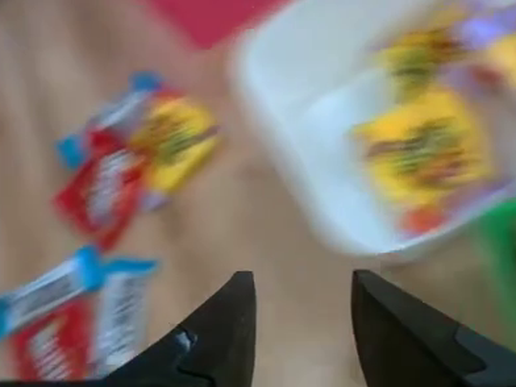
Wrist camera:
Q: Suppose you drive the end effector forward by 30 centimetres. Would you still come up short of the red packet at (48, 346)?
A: No
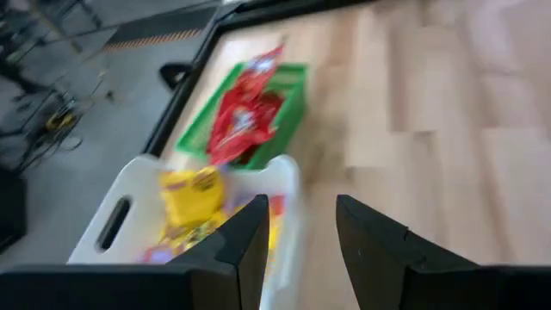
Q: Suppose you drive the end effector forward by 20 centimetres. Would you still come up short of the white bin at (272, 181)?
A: No
